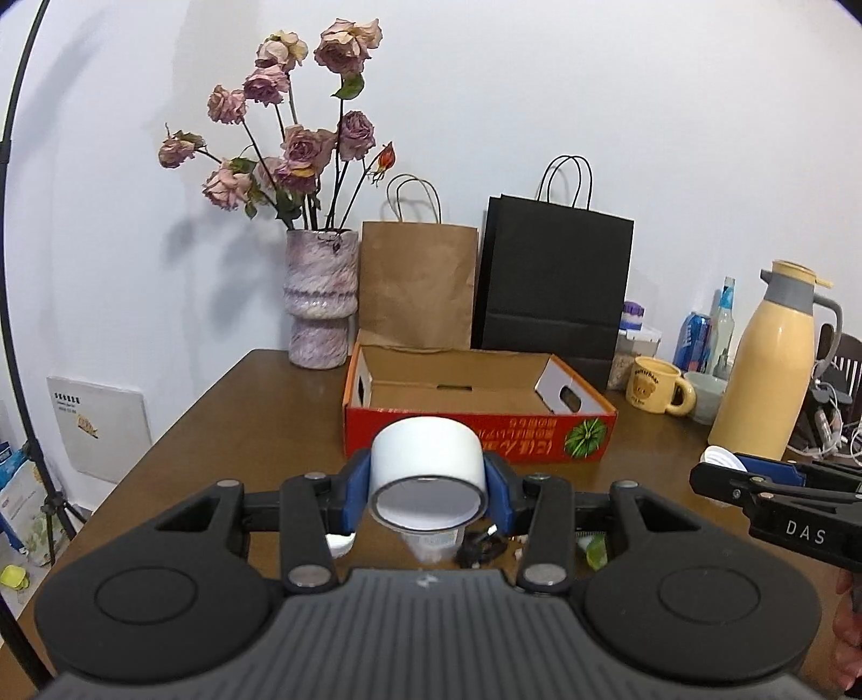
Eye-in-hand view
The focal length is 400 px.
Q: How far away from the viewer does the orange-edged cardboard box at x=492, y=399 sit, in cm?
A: 64.0
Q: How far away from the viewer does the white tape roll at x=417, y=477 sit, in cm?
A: 12.3
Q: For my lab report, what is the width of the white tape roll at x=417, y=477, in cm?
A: 3.8
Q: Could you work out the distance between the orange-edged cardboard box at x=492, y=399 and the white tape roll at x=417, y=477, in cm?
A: 52.8
